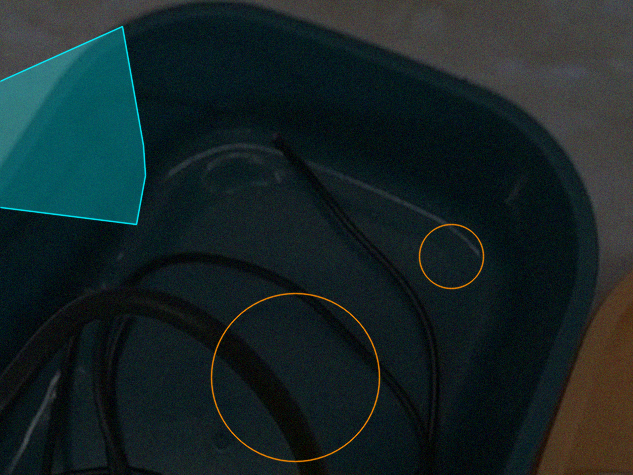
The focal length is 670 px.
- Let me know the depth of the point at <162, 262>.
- About 246 mm
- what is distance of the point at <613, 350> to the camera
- About 218 mm
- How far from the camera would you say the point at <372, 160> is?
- About 240 mm
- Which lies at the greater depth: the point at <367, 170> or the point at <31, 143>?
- The point at <367, 170>
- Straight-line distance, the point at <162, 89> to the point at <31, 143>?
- About 49 mm
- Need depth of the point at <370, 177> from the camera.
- About 245 mm
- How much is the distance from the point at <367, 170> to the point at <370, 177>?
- About 3 mm
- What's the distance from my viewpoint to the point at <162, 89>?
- About 225 mm
